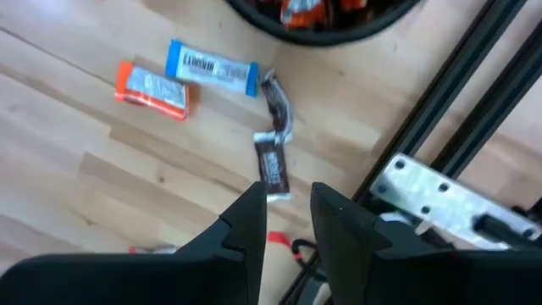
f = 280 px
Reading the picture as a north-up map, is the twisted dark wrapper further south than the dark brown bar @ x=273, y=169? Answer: No
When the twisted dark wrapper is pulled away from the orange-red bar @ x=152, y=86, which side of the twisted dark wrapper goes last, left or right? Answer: Left
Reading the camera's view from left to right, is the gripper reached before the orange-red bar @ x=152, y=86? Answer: No
